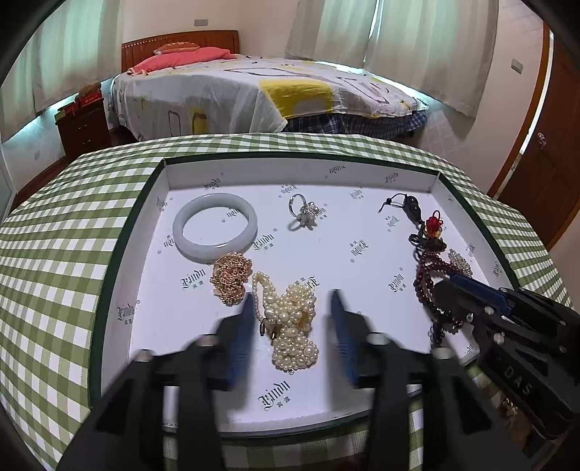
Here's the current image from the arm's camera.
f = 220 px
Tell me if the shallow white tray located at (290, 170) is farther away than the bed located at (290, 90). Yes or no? No.
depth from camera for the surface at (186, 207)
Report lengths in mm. 172 mm.
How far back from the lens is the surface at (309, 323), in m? 0.124 m.
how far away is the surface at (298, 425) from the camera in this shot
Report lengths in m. 0.089 m.
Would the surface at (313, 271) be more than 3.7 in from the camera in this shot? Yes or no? Yes.
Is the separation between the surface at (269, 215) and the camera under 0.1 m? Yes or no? No.
